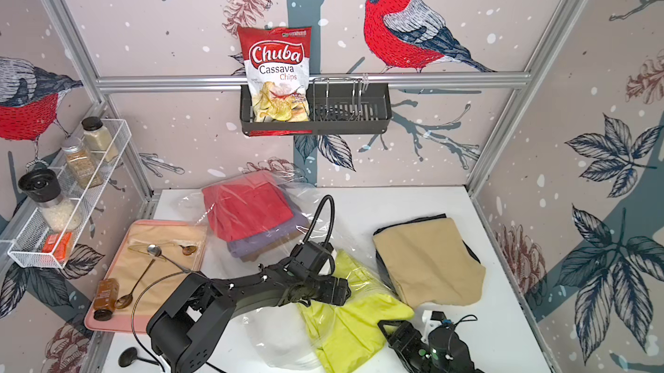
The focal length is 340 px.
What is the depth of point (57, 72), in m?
0.824
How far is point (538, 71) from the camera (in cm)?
90.6
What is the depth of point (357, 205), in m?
1.235
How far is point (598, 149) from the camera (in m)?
0.755
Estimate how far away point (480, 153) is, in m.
1.168
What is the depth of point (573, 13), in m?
0.802
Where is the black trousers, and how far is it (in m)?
(473, 254), 0.989 m
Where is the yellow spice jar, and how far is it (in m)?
(98, 139), 0.821 m
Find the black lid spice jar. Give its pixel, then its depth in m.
(40, 184), 0.649 m
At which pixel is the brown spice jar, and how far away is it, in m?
(81, 164), 0.755 m
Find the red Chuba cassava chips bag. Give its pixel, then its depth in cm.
(277, 59), 83.0 cm
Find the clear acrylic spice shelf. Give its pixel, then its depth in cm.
(46, 236), 71.4 cm
